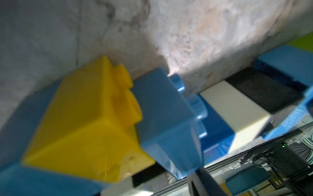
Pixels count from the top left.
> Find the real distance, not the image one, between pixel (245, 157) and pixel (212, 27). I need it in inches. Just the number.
14.5
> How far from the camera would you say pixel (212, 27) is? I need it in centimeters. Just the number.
5.1
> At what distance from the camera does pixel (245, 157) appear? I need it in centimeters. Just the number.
29.1
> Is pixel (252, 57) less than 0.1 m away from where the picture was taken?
Yes
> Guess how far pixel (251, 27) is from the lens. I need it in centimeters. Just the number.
5.8
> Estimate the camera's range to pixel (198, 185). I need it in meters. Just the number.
0.065
